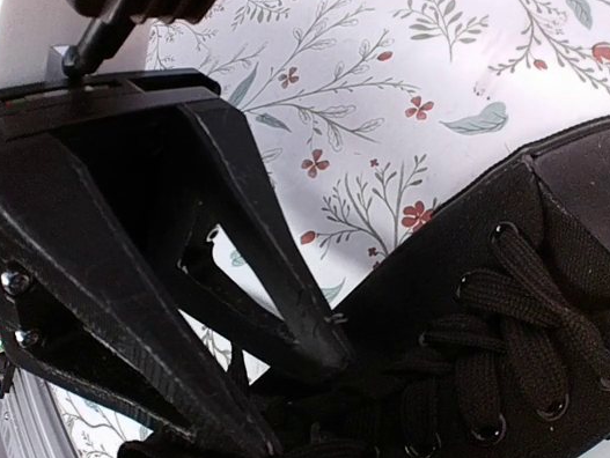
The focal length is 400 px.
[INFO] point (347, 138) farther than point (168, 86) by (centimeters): 6.6
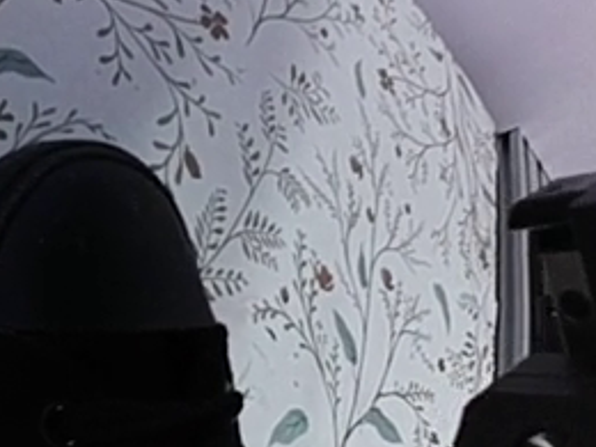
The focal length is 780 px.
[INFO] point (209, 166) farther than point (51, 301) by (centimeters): 12.8
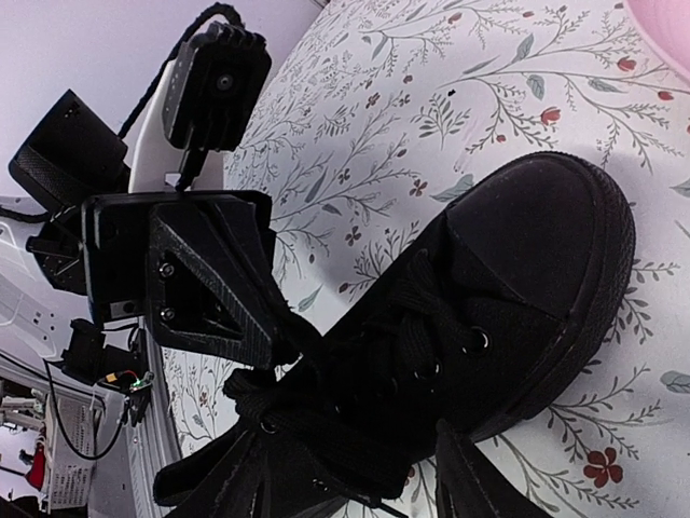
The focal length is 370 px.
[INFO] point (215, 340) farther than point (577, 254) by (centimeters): 4.2
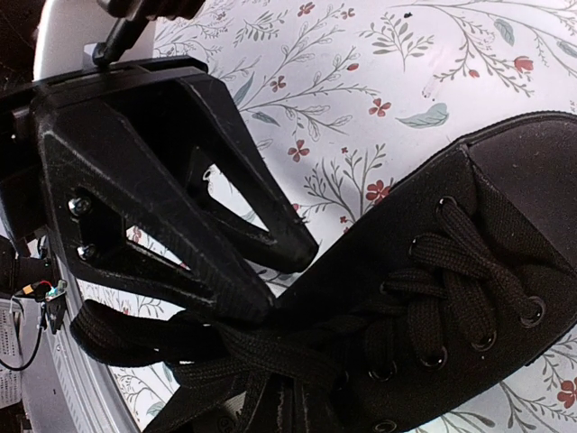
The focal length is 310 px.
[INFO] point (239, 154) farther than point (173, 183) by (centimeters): 2.4
